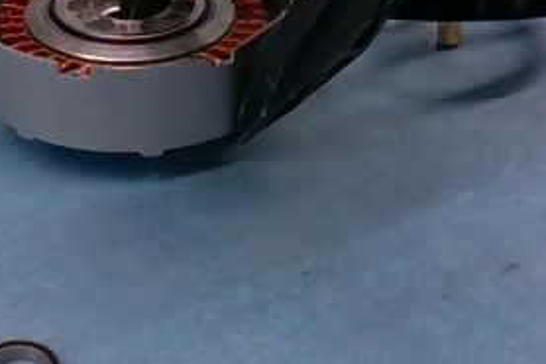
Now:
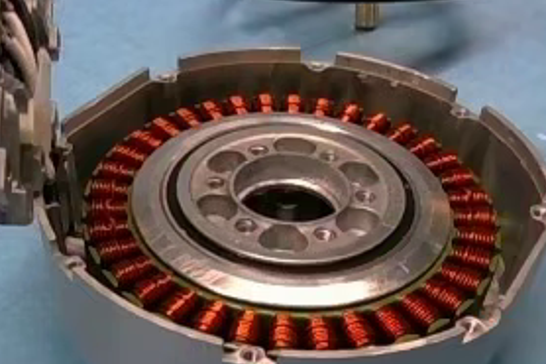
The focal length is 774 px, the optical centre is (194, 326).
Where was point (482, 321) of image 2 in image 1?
moved
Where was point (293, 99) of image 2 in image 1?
moved
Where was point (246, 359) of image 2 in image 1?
moved
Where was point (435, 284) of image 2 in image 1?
moved
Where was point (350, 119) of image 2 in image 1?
moved
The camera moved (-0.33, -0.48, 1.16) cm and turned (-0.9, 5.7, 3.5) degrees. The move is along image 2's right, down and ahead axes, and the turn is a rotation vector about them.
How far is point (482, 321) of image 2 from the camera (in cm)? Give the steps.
Match in image 1: it moved, so can't triangulate
Depth ≈ 12.1 cm
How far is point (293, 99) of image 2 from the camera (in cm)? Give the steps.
Match in image 1: it moved, so can't triangulate
Depth ≈ 17.3 cm
